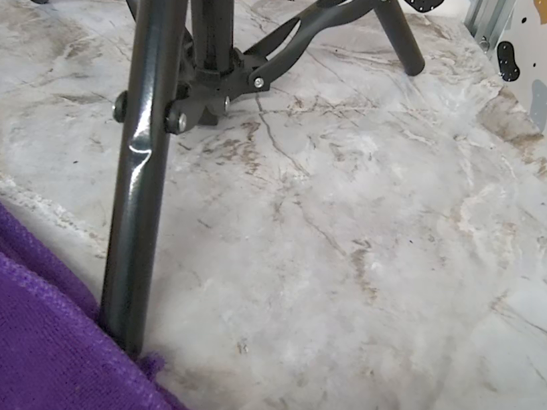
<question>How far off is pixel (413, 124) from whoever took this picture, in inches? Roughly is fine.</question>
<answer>12</answer>
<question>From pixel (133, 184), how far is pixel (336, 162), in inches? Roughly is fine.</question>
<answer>5</answer>
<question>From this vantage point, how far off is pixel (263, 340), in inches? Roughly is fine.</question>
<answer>7</answer>
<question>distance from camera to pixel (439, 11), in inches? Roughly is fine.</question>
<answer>18</answer>
